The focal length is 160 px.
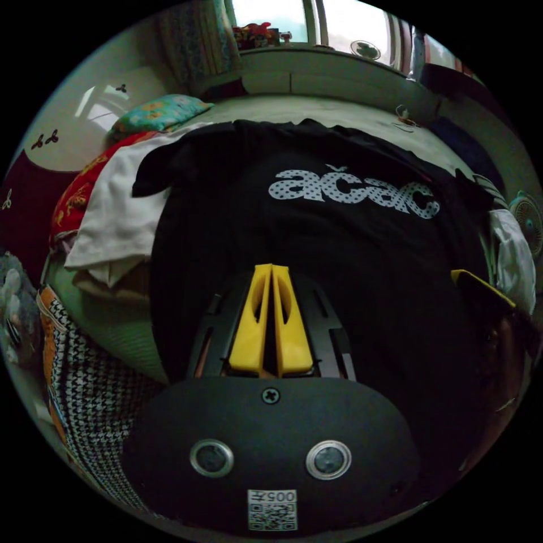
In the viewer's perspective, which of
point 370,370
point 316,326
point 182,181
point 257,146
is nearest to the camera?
point 316,326

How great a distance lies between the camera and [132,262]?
0.15 m

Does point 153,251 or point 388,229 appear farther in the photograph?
point 388,229

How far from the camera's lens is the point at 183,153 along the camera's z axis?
0.554ft

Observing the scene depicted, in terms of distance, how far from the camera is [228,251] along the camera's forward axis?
0.649 feet

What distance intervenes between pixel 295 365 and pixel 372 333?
14.4 cm

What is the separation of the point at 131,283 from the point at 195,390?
0.21m

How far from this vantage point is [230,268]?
189mm

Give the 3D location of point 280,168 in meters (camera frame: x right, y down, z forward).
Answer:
(0.013, -0.190, 0.248)

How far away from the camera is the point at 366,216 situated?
207 mm

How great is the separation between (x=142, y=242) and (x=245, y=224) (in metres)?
0.13

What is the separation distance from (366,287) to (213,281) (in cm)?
18.6

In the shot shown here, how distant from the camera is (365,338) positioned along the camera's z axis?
15.5 centimetres

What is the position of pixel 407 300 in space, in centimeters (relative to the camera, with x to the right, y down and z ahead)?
(17.5, 3.3, 16.1)

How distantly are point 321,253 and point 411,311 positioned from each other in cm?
14.4

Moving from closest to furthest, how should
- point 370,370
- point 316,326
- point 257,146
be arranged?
point 316,326, point 370,370, point 257,146

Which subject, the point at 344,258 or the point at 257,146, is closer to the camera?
the point at 344,258

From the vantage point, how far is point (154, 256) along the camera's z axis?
15.3 centimetres

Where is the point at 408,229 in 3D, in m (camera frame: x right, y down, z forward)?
(0.220, -0.073, 0.195)

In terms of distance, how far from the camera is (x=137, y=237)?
144 millimetres

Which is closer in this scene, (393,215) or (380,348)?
(380,348)

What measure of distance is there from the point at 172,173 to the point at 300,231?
202mm

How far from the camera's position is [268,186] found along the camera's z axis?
0.765 ft
